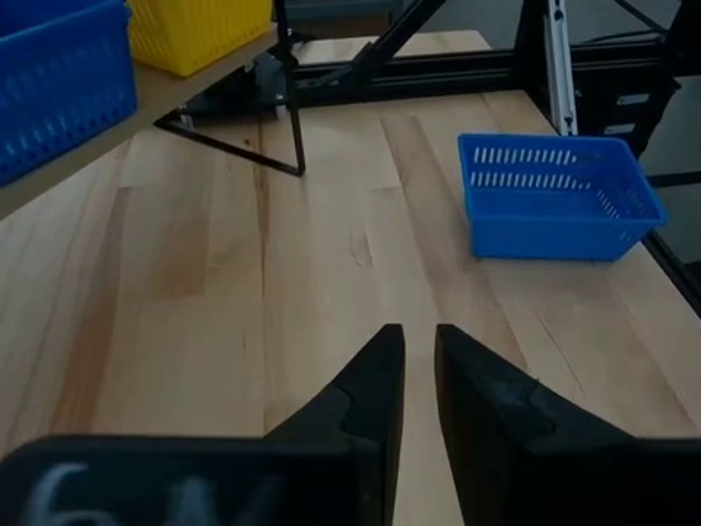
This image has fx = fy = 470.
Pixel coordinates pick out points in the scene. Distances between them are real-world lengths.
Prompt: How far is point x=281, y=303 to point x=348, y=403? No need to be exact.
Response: About 31 centimetres

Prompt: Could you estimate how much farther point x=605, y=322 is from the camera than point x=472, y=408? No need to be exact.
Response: About 27 centimetres

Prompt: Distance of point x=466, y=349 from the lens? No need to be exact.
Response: About 9 centimetres

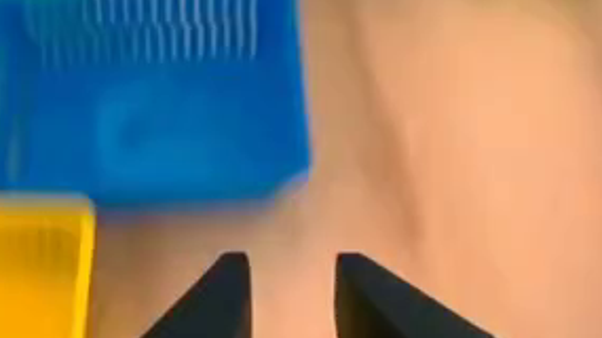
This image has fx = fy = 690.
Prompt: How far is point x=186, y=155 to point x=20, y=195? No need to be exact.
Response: About 8 centimetres

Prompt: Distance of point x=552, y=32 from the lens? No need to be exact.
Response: About 36 centimetres

